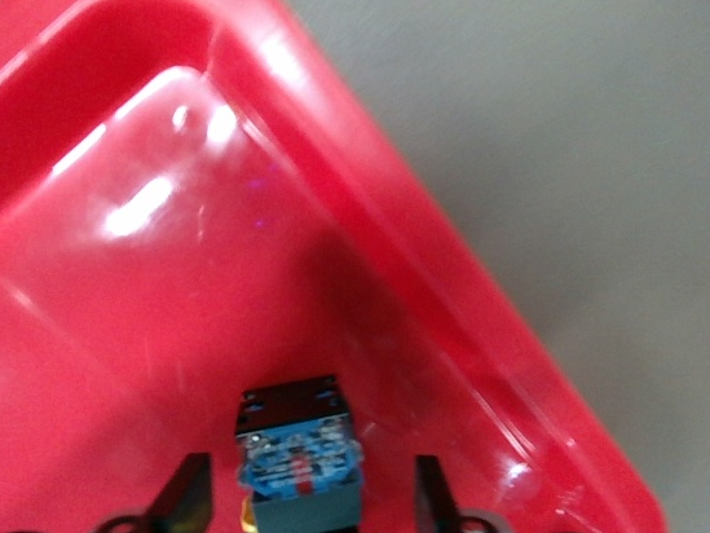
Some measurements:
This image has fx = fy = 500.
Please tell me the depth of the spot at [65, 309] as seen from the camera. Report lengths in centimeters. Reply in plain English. Along the camera's viewing axis, the spot at [65, 309] is 15.5 centimeters out.
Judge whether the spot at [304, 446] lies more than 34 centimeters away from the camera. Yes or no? no
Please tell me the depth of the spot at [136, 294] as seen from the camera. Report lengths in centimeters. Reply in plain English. From the viewpoint of this photo, the spot at [136, 294] is 15.8 centimeters away.
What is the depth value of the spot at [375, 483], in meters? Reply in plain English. The camera sees the spot at [375, 483] at a depth of 0.189 meters.
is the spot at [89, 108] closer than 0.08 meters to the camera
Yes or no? no
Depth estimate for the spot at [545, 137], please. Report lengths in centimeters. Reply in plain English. In camera coordinates, the spot at [545, 137] has a depth of 16.6 centimeters.
